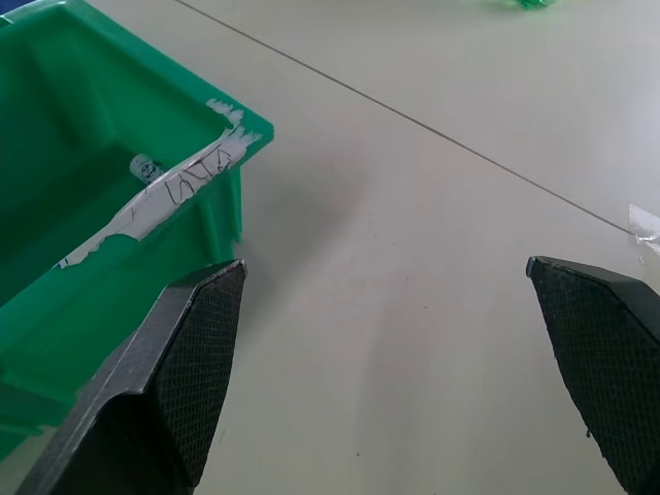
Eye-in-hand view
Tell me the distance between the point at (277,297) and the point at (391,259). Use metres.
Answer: 0.062 metres.
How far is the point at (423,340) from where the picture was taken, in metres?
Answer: 0.189 metres.
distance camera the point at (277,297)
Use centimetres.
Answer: 19.5 centimetres.
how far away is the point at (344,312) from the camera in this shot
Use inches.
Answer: 7.6 inches.
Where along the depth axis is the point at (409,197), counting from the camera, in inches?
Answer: 9.4 inches.
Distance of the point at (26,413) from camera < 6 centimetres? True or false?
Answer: False.
